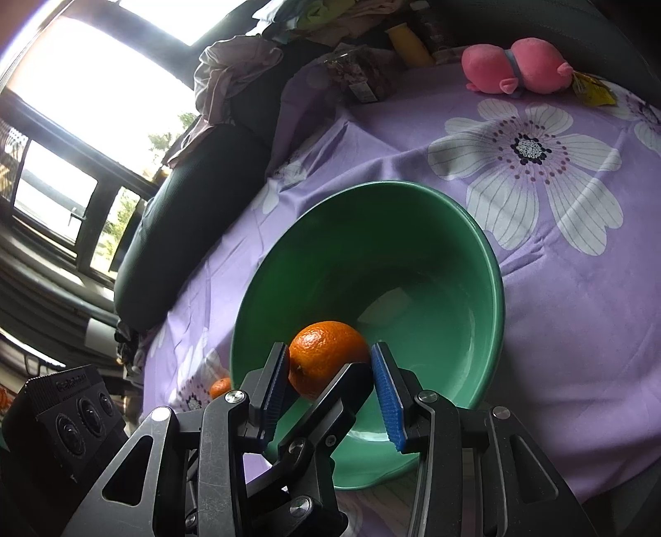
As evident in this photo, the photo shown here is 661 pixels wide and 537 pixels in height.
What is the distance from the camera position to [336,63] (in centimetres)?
34.5

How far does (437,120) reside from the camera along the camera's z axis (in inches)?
10.98

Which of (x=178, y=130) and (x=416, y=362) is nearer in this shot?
(x=416, y=362)

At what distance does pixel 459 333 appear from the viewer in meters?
0.159

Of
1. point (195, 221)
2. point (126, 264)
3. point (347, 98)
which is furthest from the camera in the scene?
point (126, 264)

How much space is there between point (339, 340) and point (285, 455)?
0.191ft

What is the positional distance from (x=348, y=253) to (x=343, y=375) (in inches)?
5.85

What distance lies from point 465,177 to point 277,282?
0.214m

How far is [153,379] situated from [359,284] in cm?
66.0

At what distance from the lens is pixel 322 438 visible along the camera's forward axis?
79 mm

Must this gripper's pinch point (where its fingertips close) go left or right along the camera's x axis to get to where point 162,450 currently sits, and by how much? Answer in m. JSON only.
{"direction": "left", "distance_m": 0.046}

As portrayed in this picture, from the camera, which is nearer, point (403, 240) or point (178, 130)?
point (403, 240)

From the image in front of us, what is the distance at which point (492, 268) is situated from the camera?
0.313 feet

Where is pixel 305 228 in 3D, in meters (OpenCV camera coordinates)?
(-0.021, -0.048, 0.219)

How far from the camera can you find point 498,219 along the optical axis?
18.0 centimetres

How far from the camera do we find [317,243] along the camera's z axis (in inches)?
8.97

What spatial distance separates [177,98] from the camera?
834 millimetres

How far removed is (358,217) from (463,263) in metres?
0.092

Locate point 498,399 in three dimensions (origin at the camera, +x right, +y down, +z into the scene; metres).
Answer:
(0.112, 0.077, 0.129)

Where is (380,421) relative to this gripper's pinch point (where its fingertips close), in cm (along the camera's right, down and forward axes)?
(3.7, 6.8, 4.1)

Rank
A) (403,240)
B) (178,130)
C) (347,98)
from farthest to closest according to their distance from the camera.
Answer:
(178,130), (347,98), (403,240)

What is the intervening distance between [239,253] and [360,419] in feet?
1.204

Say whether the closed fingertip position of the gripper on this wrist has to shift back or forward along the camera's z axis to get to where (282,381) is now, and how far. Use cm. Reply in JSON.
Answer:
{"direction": "back", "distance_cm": 3.0}

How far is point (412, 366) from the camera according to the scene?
0.582 ft

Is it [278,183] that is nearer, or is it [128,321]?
[278,183]

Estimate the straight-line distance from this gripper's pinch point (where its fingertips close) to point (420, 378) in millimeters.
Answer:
82

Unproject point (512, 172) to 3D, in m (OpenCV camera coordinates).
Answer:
(0.179, -0.109, 0.186)
